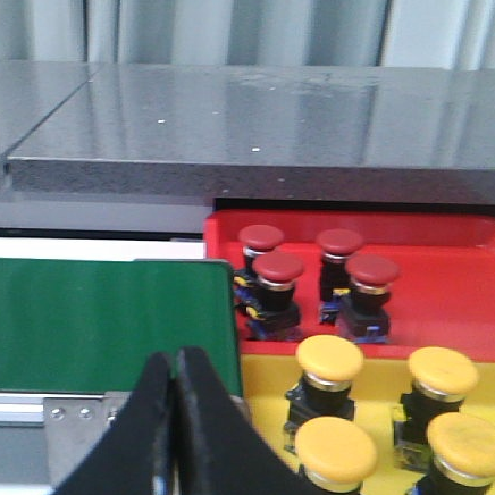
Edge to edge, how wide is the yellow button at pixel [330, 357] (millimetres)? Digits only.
37
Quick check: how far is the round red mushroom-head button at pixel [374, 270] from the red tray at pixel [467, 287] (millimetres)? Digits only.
180
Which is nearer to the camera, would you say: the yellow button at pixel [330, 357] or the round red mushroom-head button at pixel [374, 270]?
yellow button
